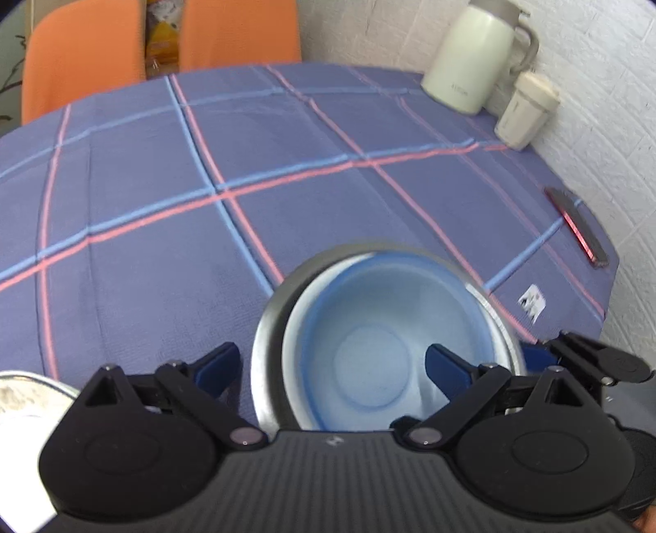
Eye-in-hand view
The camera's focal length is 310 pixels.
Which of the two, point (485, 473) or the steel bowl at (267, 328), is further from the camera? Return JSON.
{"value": "steel bowl at (267, 328)"}
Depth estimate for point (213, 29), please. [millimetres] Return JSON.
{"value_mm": 569}
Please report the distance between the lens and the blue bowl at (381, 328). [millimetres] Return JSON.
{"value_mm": 151}
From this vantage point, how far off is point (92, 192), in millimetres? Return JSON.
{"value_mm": 181}
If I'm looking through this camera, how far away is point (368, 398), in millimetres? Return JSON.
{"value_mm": 143}
